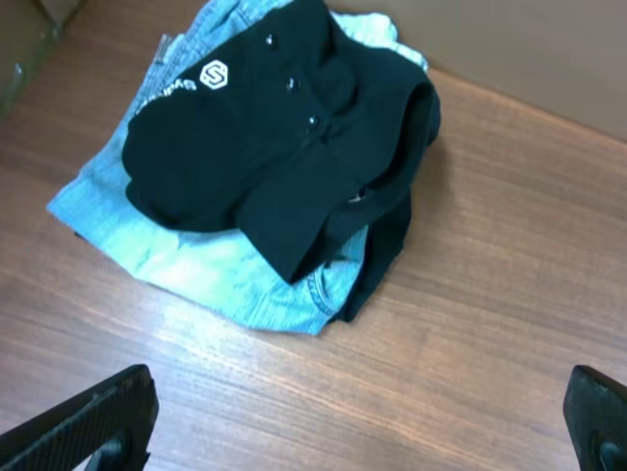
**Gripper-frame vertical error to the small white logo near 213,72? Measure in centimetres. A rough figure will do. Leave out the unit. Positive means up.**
4

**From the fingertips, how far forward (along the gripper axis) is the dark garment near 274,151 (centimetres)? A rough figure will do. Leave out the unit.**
26

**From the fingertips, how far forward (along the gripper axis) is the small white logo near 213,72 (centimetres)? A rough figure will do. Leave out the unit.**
31

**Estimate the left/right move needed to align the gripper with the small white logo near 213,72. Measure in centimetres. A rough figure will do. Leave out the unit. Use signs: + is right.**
-13

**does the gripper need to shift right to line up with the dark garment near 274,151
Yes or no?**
No.

